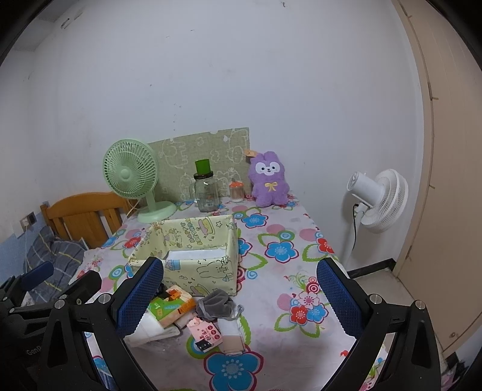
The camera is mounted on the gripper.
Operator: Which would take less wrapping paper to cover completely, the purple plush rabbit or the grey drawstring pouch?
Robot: The grey drawstring pouch.
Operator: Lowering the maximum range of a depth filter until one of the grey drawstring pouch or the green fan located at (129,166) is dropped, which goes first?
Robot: The green fan.
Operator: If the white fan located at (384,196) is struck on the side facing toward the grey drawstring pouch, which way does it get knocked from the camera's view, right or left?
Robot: Right.
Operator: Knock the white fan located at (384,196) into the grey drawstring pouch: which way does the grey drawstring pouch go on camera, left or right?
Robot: Left.
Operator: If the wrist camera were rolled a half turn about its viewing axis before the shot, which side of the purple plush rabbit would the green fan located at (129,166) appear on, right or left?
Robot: Right.
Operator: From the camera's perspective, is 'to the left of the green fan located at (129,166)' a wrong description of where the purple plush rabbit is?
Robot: Yes.
